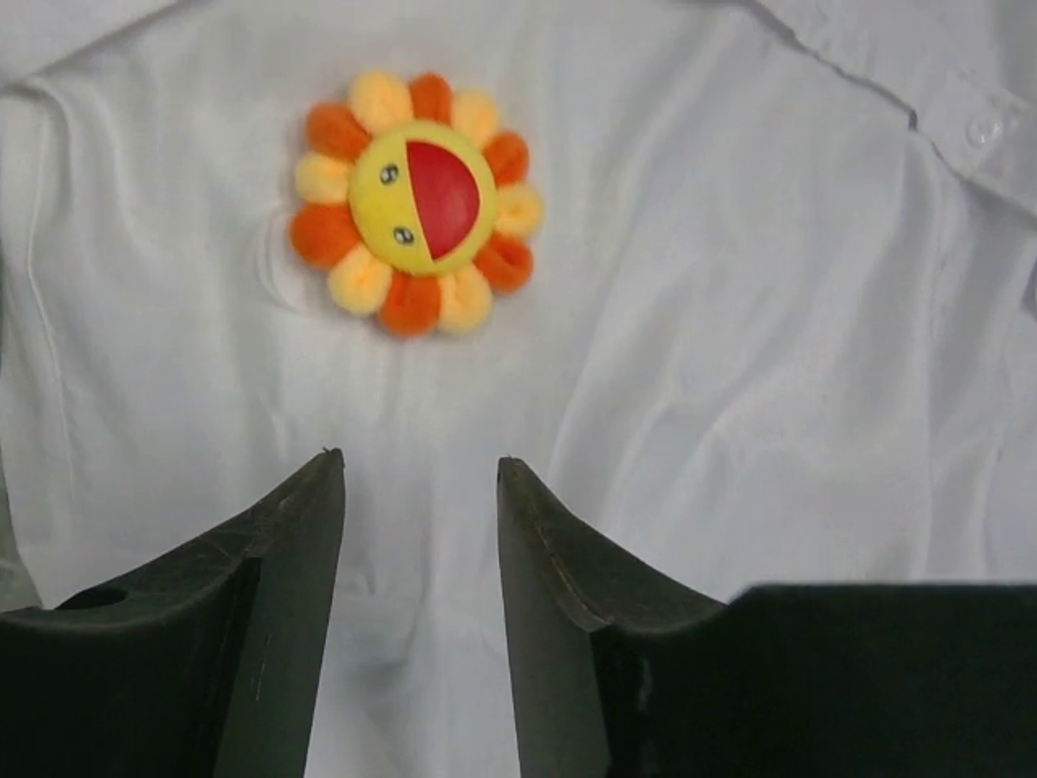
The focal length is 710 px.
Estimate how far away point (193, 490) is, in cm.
19.5
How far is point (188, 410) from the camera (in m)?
0.192
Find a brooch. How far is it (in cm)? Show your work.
Location: (418, 218)
Opposite edges: (406, 336), (429, 73)
Span in the image = sqrt((429 - 406)^2 + (336 - 73)^2) = 264 px
True span ≈ 7.0 cm
Depth = focal length * true span / span in the image = 710 * 7.0 / 264 = 18.8 cm
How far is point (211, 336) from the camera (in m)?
0.191
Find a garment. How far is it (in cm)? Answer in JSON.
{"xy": [772, 363], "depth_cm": 24.7}
